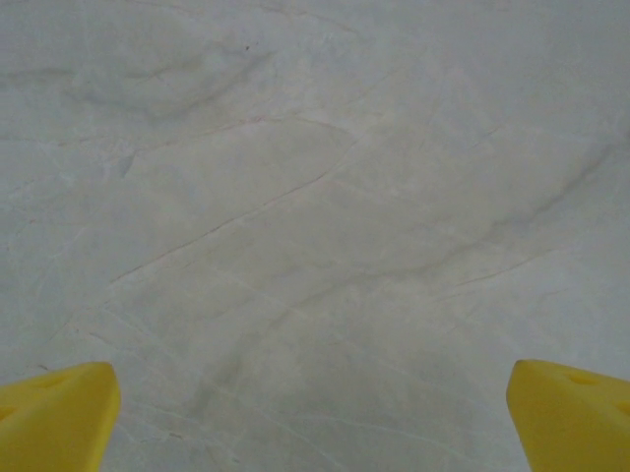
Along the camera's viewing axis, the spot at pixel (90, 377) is 0.087 m out.
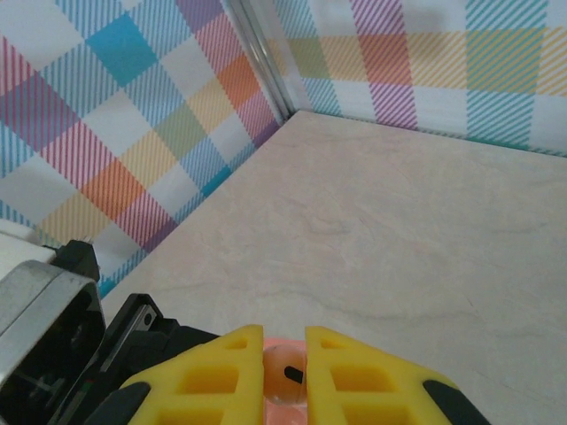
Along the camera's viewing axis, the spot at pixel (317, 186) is 0.620 m out.
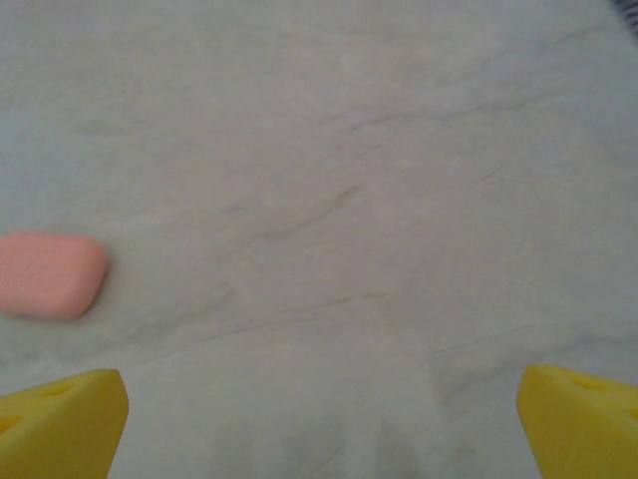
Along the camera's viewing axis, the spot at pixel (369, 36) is 0.312 m out.
